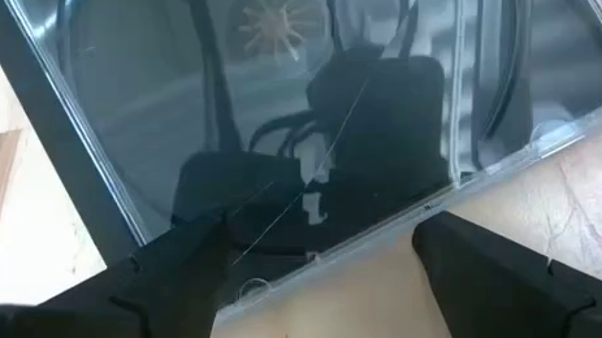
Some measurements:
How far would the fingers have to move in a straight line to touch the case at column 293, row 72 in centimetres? 4.0
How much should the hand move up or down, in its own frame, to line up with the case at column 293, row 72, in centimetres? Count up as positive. 3.5
